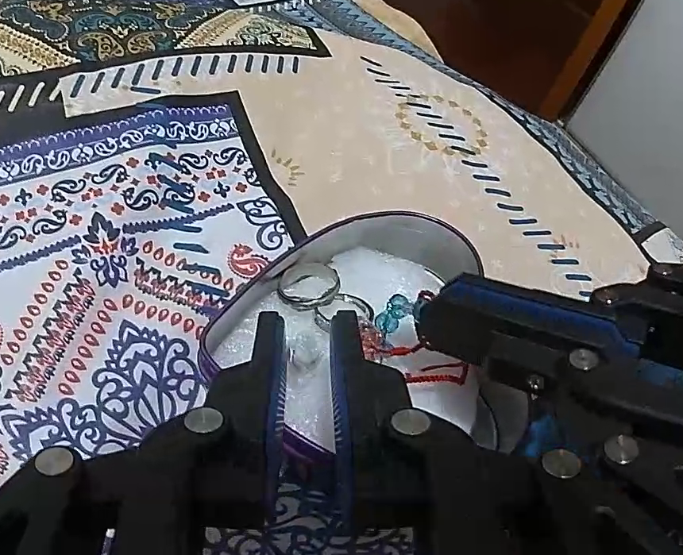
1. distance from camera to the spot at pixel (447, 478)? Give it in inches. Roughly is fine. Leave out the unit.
3
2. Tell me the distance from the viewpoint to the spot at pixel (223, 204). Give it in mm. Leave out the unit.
201
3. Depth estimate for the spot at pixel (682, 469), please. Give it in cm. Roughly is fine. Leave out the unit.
7
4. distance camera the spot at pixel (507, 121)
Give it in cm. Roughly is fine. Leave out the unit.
28
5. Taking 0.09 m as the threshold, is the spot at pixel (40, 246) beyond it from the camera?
Yes.
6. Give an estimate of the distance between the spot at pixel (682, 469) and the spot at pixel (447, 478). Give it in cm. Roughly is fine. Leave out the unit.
5
